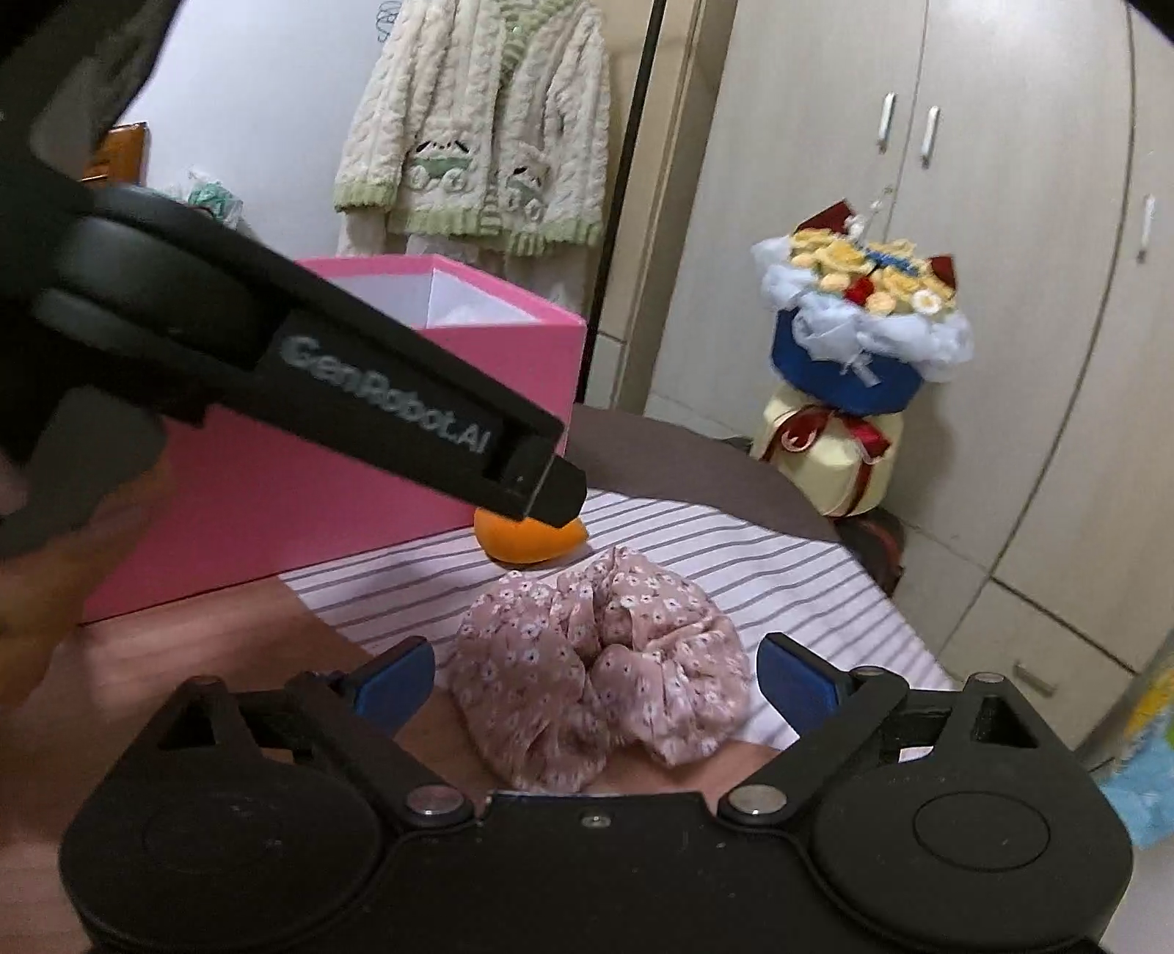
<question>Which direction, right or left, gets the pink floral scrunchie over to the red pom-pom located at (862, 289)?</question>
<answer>right</answer>
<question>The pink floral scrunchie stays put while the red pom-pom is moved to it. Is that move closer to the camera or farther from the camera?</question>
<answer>closer</answer>
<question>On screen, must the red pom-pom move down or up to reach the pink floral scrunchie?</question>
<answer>down</answer>
